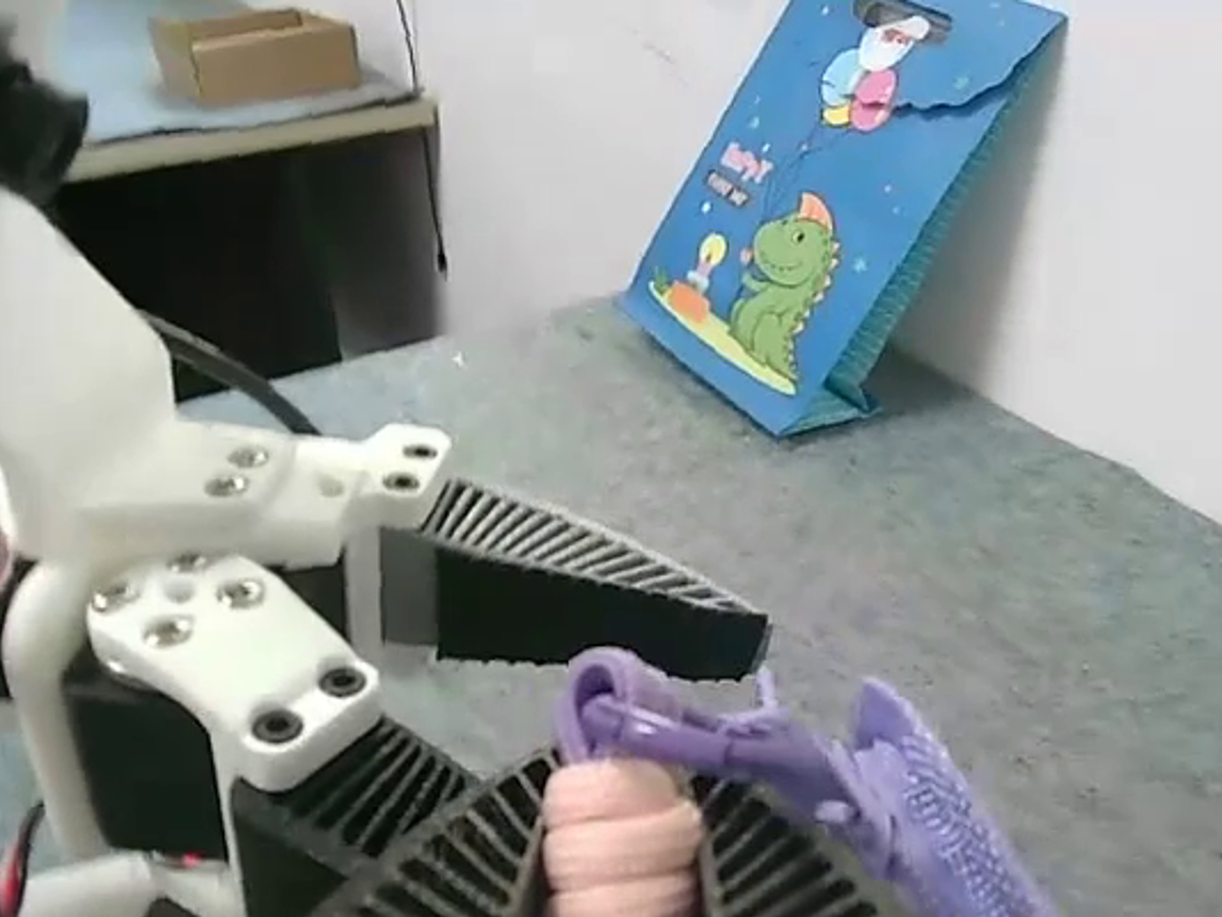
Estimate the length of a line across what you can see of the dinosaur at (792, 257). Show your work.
True size ≈ 10.3 cm
Opposite edges: (756, 362), (815, 195)
Apparent size = sqrt((815 - 756)^2 + (362 - 195)^2) = 177 px
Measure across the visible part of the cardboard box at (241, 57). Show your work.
True size ≈ 22.4 cm
Opposite edges: (159, 66), (355, 46)
Apparent size = sqrt((355 - 159)^2 + (66 - 46)^2) = 197 px
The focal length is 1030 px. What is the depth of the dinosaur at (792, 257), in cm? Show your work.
Distance from the camera = focal length * true size / apparent size = 1030 * 10.3 / 177 = 59.9 cm
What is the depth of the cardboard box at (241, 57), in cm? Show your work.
Distance from the camera = focal length * true size / apparent size = 1030 * 22.4 / 197 = 117.1 cm
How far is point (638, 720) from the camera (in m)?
0.117
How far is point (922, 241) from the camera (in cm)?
57.0
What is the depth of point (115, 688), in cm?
13.4
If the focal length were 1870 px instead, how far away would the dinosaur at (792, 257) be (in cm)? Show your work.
Distance from the camera = focal length * true size / apparent size = 1870 * 10.3 / 177 = 108.8 cm
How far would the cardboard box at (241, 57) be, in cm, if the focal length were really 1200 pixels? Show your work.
Distance from the camera = focal length * true size / apparent size = 1200 * 22.4 / 197 = 136.4 cm
